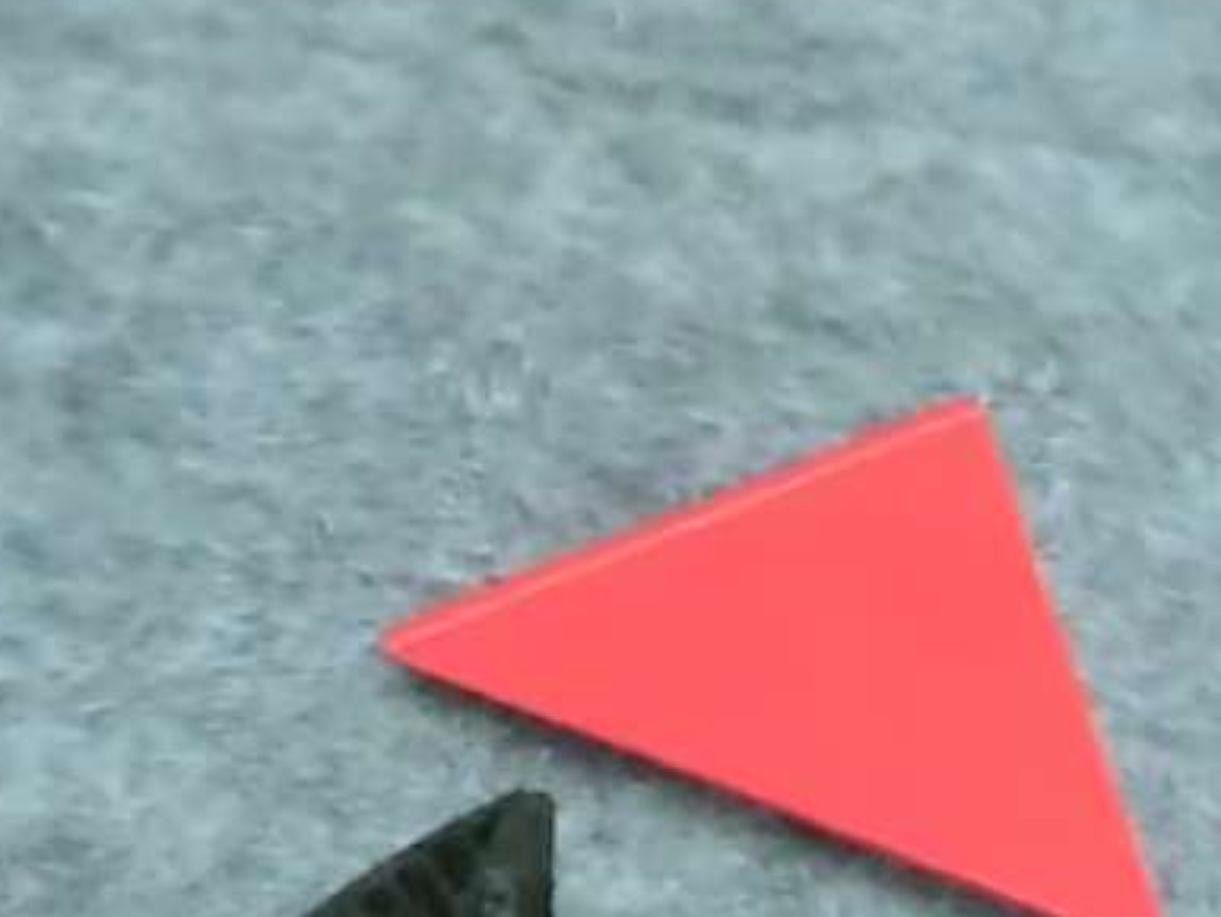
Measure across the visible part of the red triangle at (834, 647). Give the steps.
True size ≈ 4.6 cm
Edges: (772, 806), (928, 410)
Apparent size = sqrt((928 - 772)^2 + (806 - 410)^2) = 426 px
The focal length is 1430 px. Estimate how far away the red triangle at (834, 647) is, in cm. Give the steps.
Distance = focal length * true size / apparent size = 1430 * 4.6 / 426 = 15.4 cm
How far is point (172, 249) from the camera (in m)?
0.148
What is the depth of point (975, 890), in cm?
16.2
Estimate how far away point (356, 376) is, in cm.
15.2
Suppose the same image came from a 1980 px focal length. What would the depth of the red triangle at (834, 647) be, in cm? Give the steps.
Distance = focal length * true size / apparent size = 1980 * 4.6 / 426 = 21.4 cm
